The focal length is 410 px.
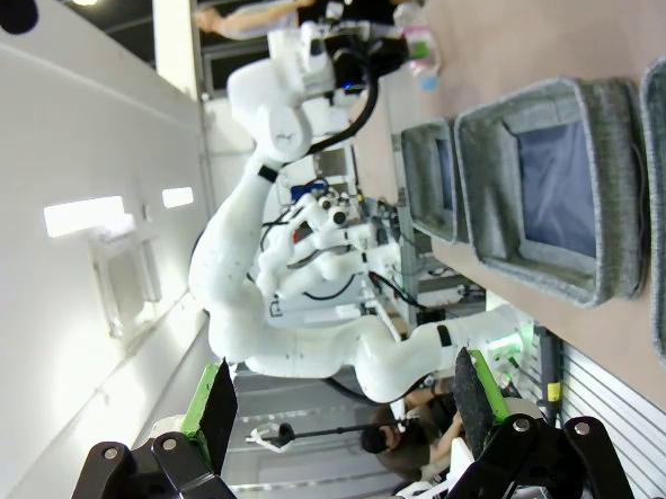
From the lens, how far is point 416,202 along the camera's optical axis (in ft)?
3.082

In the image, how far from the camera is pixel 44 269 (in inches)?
77.38

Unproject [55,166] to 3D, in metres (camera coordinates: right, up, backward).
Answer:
(-1.736, 0.537, -2.154)

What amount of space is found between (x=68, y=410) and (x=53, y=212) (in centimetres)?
119.4

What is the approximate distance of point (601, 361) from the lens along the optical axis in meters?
0.414

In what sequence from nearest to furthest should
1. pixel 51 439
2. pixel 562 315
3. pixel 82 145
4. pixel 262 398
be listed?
pixel 562 315
pixel 51 439
pixel 82 145
pixel 262 398

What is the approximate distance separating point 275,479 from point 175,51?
6024mm

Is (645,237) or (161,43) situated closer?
(645,237)

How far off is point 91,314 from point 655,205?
113.88 inches

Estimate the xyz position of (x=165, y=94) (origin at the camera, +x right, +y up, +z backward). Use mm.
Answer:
(-1995, 1875, -4436)

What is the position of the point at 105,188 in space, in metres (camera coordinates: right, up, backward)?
(-1.746, 0.478, -2.829)

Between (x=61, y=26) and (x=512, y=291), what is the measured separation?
10.019 feet

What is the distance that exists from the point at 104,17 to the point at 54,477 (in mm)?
6320

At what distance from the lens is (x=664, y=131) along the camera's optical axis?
21.6 centimetres

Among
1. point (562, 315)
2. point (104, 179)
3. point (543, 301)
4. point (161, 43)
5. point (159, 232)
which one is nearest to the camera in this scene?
point (562, 315)

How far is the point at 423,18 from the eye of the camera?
0.819 m

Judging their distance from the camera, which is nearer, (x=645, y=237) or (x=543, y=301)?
(x=645, y=237)

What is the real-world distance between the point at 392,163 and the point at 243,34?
205.8 cm

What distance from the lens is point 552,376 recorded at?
0.724 meters

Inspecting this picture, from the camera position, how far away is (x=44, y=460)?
1.573 meters

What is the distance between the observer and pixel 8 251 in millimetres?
1651

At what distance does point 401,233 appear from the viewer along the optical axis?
6.166 ft

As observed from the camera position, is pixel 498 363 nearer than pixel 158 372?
Yes
